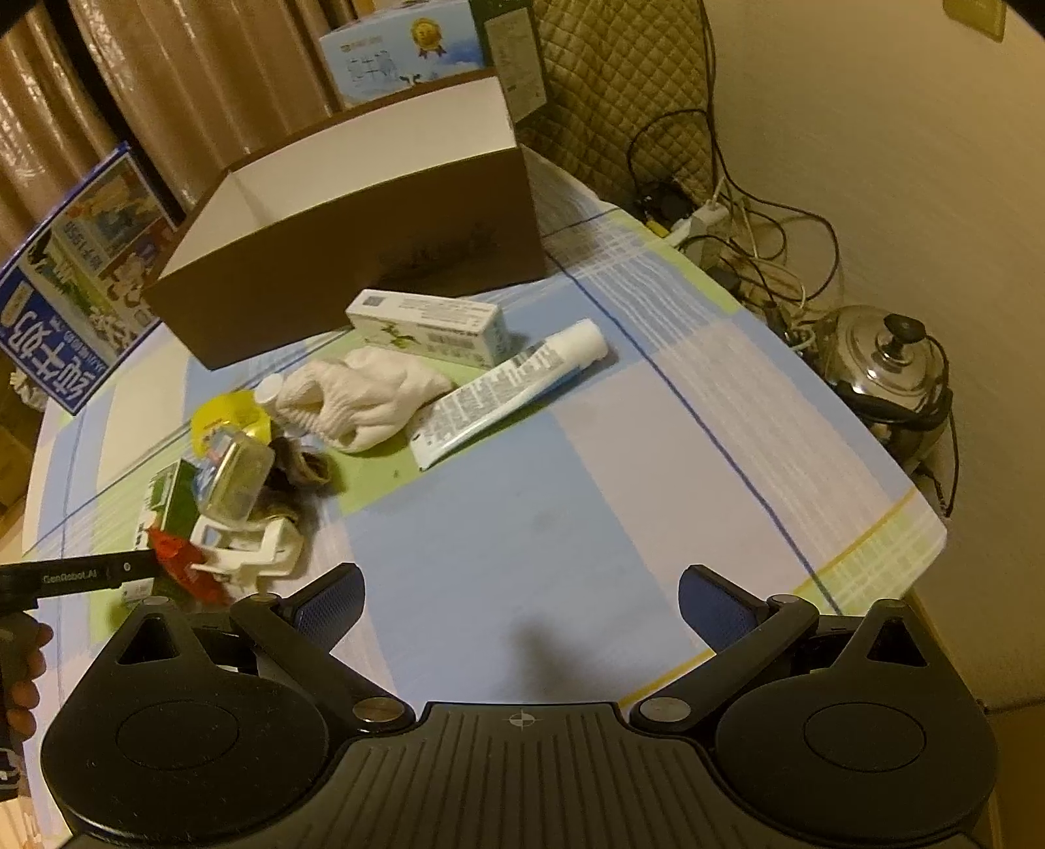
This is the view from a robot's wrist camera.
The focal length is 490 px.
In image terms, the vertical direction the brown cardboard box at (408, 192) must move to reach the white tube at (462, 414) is down.
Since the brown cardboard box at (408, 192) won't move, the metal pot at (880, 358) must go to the left in the image to meet it.
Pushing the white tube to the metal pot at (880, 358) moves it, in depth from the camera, farther
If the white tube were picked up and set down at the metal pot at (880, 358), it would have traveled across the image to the right.
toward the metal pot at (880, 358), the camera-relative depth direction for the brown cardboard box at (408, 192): farther
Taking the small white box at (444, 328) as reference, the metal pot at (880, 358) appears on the right side in the photo.
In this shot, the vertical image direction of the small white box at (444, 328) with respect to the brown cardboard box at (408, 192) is down.
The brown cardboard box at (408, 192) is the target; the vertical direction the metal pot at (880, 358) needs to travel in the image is up.
